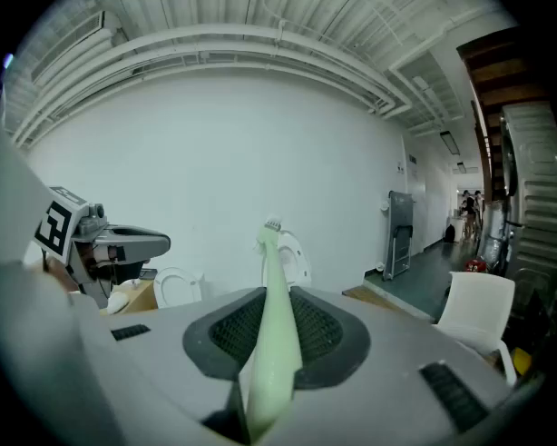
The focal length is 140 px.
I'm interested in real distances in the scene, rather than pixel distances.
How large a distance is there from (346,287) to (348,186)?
120.4 cm

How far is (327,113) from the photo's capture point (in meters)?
1.21

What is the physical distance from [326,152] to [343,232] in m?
0.85

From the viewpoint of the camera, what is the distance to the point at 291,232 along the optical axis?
1146mm

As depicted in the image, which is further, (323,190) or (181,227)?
(323,190)

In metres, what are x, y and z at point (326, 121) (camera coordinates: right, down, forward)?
(0.510, -1.082, 1.218)

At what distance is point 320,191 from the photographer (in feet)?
4.17

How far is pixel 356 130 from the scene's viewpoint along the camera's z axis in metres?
1.33

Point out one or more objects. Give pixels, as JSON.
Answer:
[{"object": "handle", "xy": [276, 329]}]

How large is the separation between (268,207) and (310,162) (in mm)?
591

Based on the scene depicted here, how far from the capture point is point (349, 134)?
1.31 m

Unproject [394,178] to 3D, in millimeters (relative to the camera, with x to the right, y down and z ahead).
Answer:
(1673, -638, 1584)

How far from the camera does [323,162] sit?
1250 mm

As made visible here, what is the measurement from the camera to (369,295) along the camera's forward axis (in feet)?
4.43

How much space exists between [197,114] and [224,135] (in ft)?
1.12

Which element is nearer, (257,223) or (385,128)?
(257,223)

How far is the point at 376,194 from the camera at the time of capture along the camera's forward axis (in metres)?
1.49

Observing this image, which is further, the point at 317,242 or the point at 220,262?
the point at 317,242
